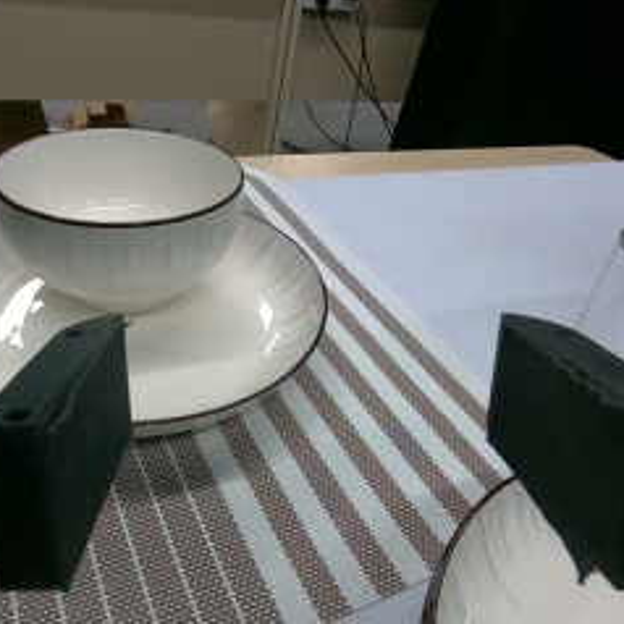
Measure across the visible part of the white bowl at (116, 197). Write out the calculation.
True size ≈ 9.9 cm
Opposite edges: (1, 220), (237, 220)
Size in pixels = 237 - 1 = 236 px
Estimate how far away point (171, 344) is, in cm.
27.0
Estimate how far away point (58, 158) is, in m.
0.291
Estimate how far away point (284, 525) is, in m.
0.209
